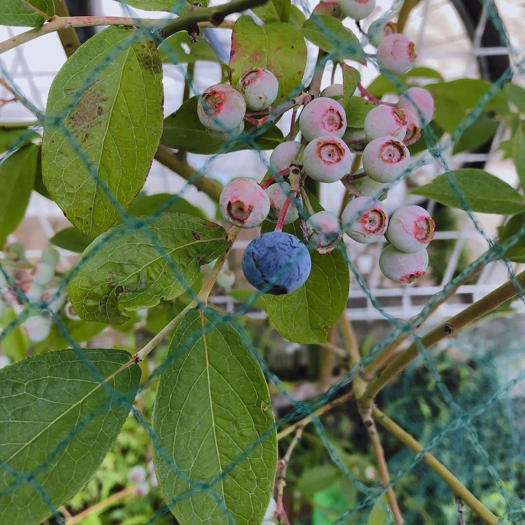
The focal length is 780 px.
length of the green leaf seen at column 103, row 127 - 5 centimetres
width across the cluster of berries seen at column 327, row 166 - 6 centimetres
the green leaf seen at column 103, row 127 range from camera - 19 centimetres
